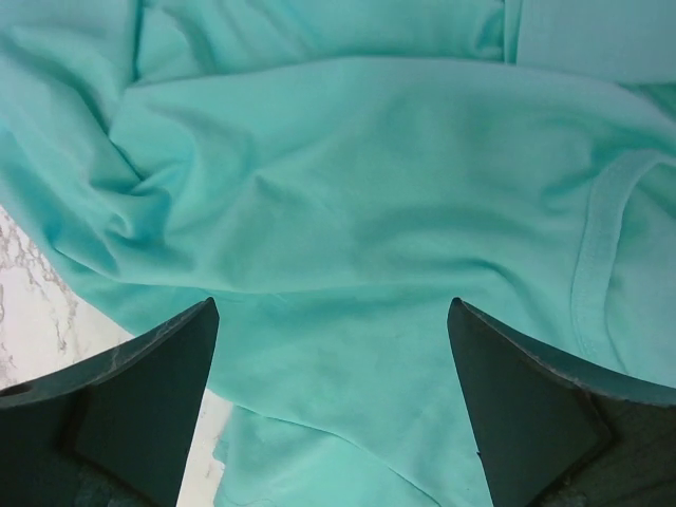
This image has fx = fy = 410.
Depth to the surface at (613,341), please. 21.2 cm
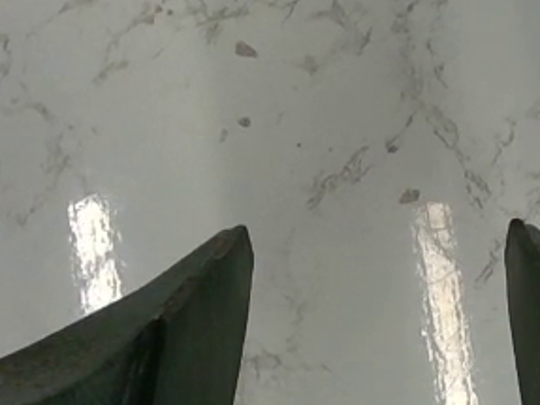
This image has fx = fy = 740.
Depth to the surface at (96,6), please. 34.2 cm
